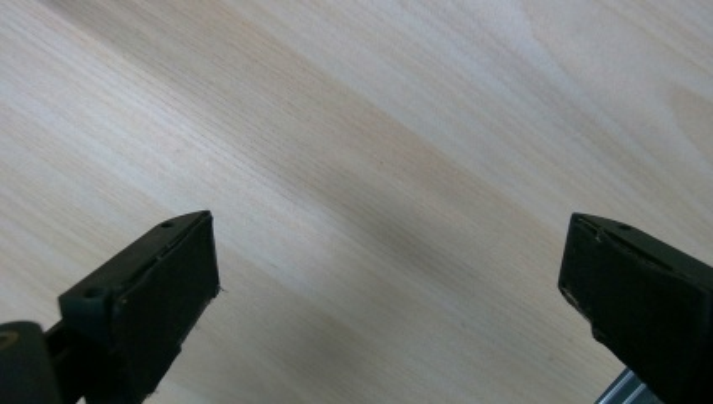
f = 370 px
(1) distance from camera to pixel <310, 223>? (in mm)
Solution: 149 mm.
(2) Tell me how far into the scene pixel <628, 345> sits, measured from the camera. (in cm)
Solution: It's roughly 7.2 cm from the lens.
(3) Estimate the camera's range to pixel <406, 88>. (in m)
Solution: Looks like 0.139 m.
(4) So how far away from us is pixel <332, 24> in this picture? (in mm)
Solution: The depth is 137 mm.
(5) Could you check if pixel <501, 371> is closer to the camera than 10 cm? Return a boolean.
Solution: false
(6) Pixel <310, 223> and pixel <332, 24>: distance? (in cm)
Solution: approx 7.7 cm
